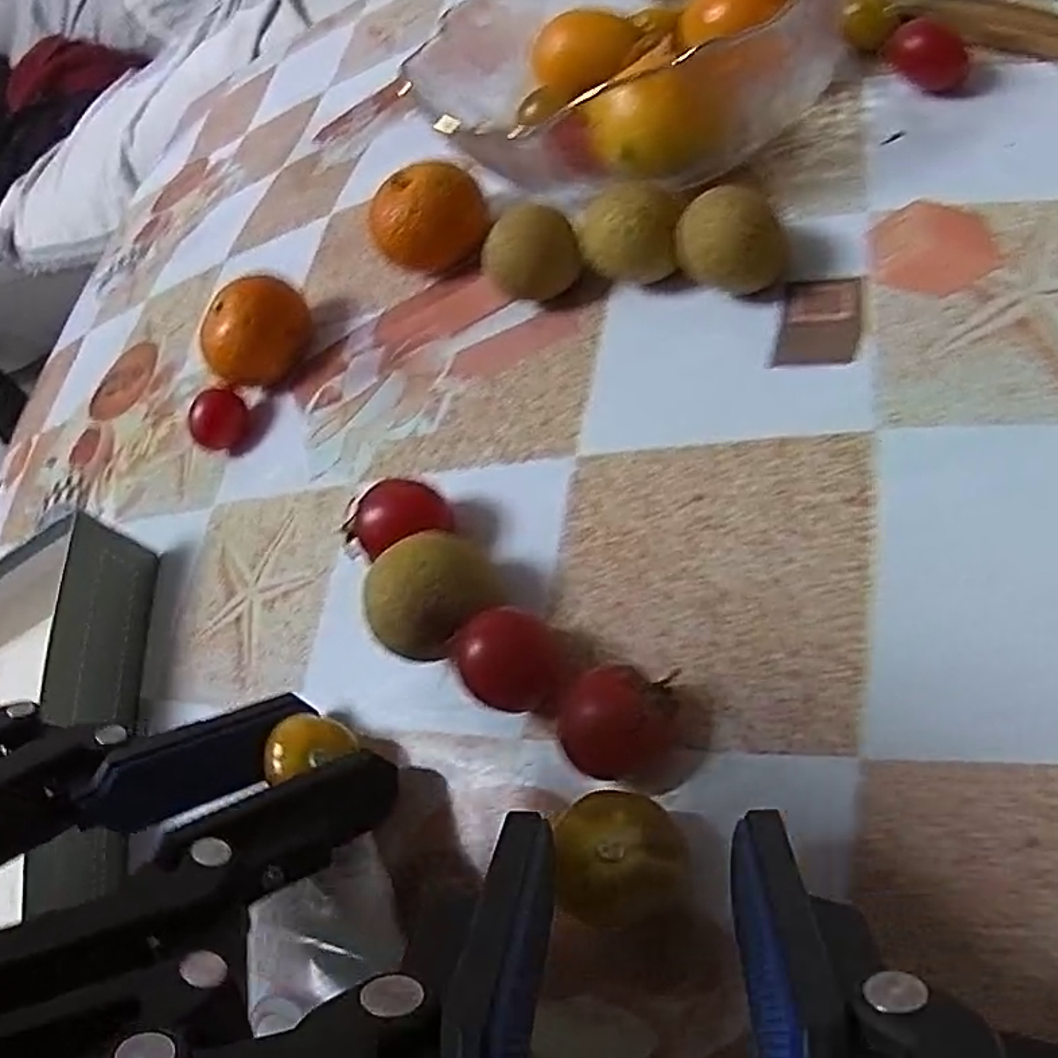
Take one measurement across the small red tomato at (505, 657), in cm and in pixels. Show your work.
Real span ≈ 1.9 cm
Opposite edges: (483, 703), (528, 612)
Apparent span = √((528 - 483)² + (703 - 612)²) = 102 px
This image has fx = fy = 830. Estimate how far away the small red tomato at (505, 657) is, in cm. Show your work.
Depth = focal length × real span / apparent span = 830 × 1.9 / 102 = 15.5 cm
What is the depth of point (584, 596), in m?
0.17
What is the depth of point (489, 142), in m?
0.17
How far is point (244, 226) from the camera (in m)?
0.31
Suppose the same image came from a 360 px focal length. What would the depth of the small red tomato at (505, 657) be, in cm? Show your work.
Depth = focal length × real span / apparent span = 360 × 1.9 / 102 = 6.7 cm
